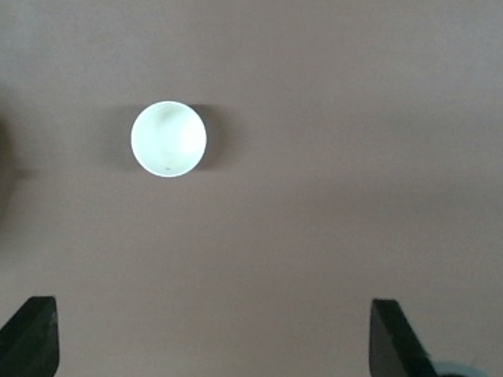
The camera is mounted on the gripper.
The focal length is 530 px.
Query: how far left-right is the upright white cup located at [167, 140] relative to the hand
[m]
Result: For the upright white cup located at [167, 140]: 0.071 m to the left.
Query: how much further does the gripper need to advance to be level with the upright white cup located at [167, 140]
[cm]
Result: Approx. 38.5 cm.
